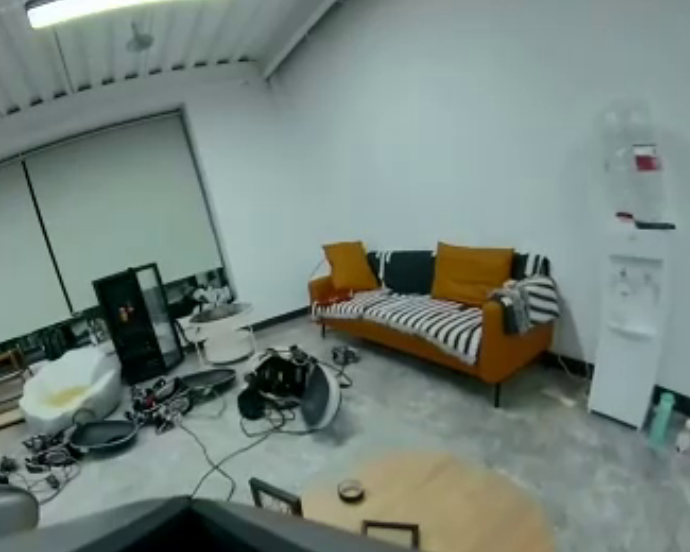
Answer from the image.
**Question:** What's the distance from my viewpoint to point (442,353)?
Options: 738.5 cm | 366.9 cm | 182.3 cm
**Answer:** 182.3 cm

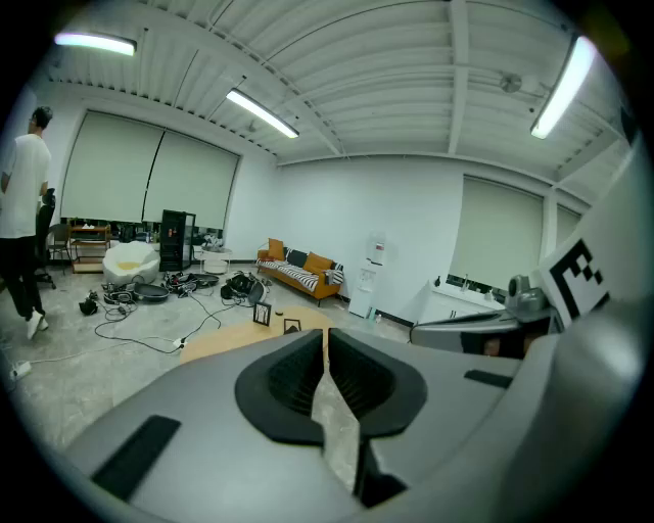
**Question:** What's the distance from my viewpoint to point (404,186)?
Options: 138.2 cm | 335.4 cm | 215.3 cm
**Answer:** 215.3 cm

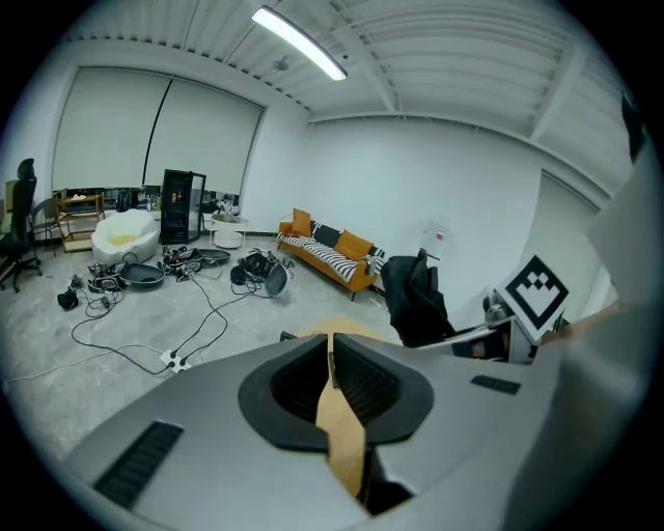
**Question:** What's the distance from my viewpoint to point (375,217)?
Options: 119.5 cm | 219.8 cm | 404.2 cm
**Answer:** 219.8 cm

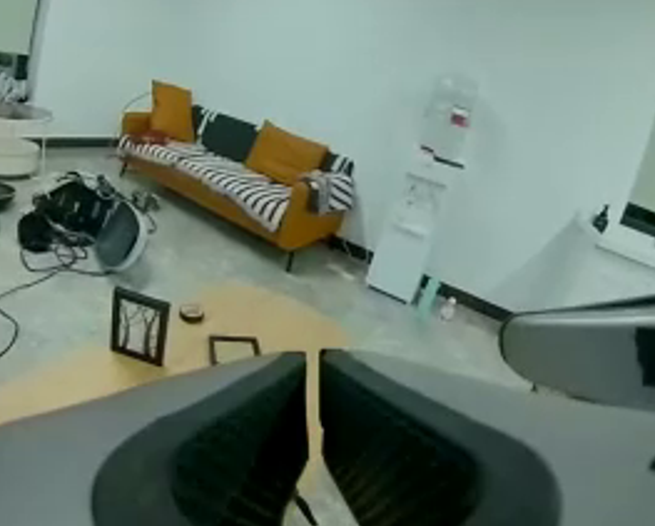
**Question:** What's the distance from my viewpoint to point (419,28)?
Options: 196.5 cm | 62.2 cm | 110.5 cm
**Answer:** 196.5 cm

